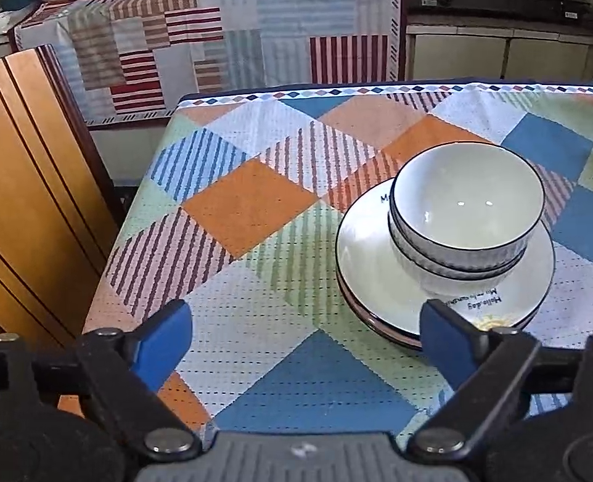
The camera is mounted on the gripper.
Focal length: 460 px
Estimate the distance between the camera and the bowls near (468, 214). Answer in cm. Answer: 34.4 centimetres
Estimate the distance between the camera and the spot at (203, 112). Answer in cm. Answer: 71.5 centimetres
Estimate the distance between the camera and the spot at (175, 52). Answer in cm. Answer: 139.5 centimetres
